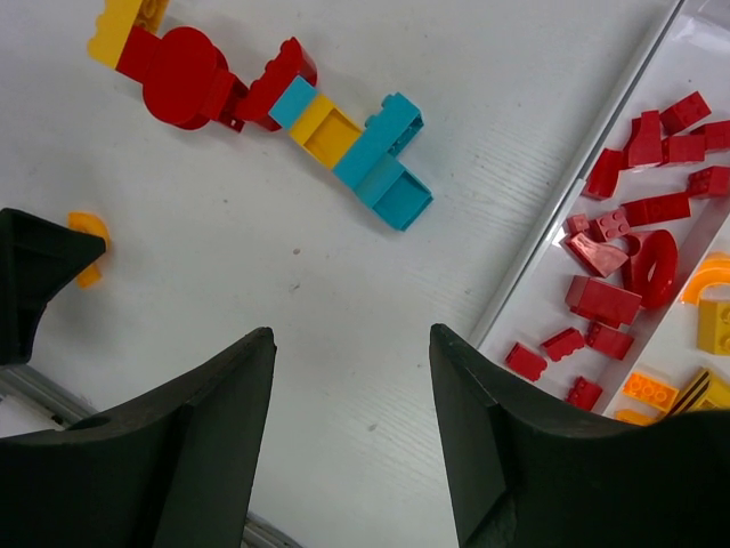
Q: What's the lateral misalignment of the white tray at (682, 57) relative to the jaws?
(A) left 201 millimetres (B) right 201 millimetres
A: B
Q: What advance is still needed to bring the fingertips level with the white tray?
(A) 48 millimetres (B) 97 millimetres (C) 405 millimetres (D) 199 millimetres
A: D
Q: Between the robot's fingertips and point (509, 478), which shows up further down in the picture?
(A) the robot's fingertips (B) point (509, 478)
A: B
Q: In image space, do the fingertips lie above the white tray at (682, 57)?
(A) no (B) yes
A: A
